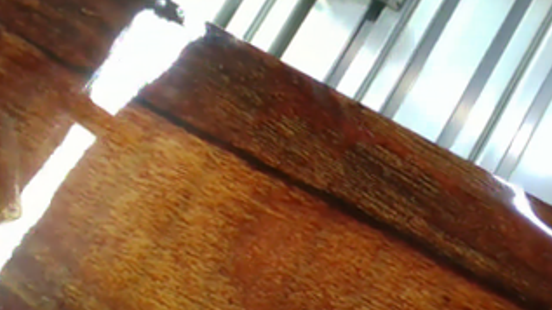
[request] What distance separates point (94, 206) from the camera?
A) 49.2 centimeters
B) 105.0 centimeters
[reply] A
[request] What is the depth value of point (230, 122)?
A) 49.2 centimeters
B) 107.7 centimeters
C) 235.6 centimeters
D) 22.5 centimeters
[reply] A
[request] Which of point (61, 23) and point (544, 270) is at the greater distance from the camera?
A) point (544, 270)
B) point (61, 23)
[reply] B
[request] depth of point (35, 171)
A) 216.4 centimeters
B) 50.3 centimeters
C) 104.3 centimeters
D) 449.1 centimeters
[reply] B
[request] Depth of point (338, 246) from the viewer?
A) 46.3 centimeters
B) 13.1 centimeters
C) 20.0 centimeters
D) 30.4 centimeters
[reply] A
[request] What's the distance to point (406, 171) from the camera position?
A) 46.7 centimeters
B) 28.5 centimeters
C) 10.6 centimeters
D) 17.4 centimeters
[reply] A
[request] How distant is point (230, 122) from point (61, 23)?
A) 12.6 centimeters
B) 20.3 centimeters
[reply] A
